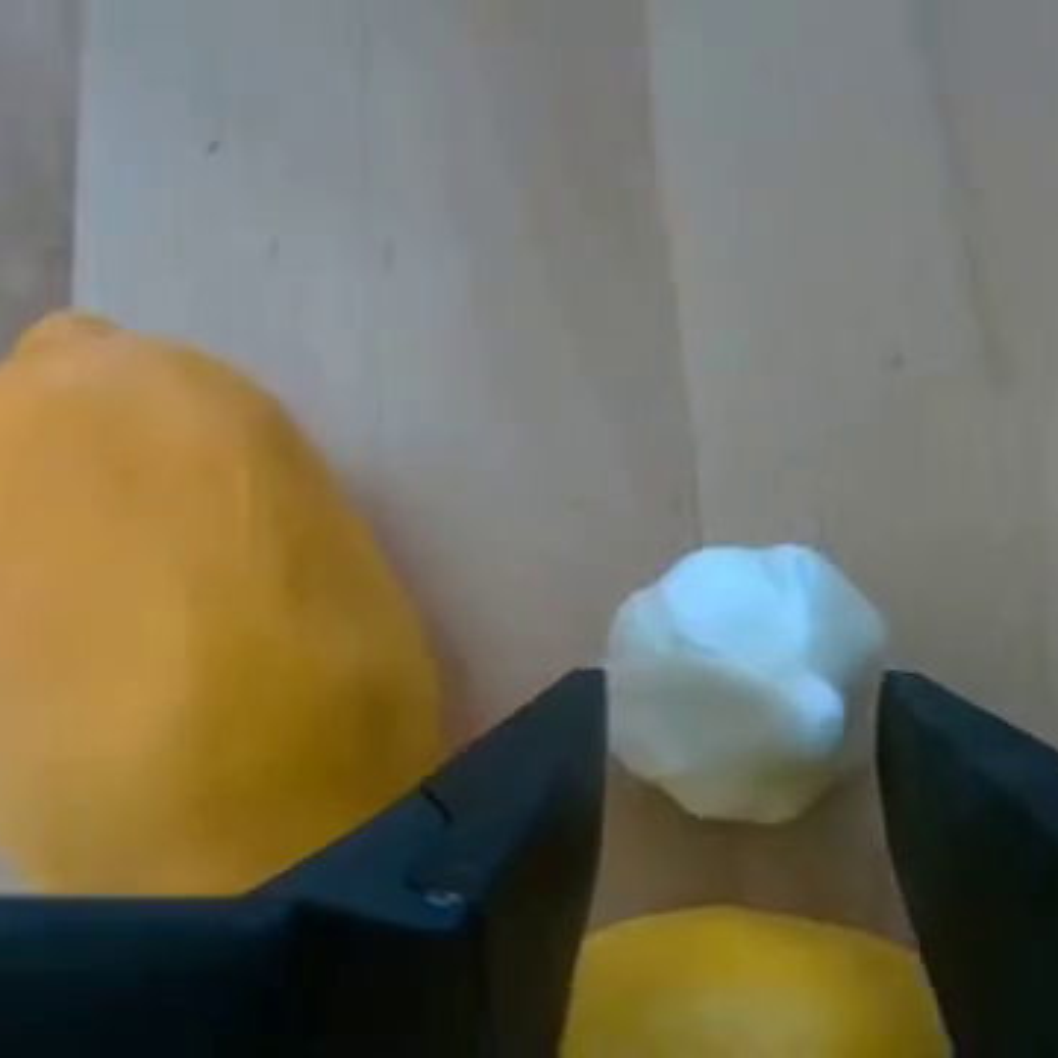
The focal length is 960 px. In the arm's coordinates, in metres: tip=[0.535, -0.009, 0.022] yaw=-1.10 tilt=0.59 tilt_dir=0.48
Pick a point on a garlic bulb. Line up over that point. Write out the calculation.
Garlic bulb: at (745, 662)
Going straight down, the gripper lands at: (752, 705)
Error right in the image ≈ -0.001 m
Error up in the image ≈ 0.005 m
Image right, in the arm's axes = (cos(yaw), sin(yaw)) = (cos(-1.10), sin(-1.10)) = (0.454, -0.891)
Image up, in the arm's axes = (-sin(yaw), cos(yaw)) = (0.891, 0.454)
Move = error right * image right + error up * image up = -0.001 * (0.454, -0.891) + 0.005 * (0.891, 0.454) = (0.004, 0.003) m
Target = tip + move = (0.535, -0.009) + (0.004, 0.003) = (0.539, -0.006) m
Length of the move = sqrt(0.004^2 + 0.003^2) = 0.005 m
Lined up to begin with (within 0.02 m)? 0.005 < 0.02, so yes
